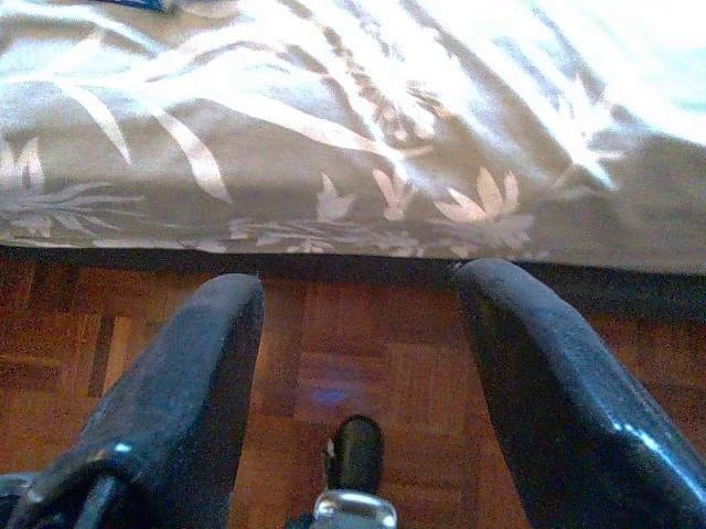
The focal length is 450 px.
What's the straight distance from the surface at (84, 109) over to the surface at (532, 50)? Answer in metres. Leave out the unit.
0.305

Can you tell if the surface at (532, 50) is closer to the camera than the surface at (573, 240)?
Yes

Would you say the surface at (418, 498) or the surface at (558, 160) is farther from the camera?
surface at (418, 498)

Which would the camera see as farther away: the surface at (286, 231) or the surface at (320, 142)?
surface at (286, 231)

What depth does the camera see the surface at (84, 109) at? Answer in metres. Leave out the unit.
0.309

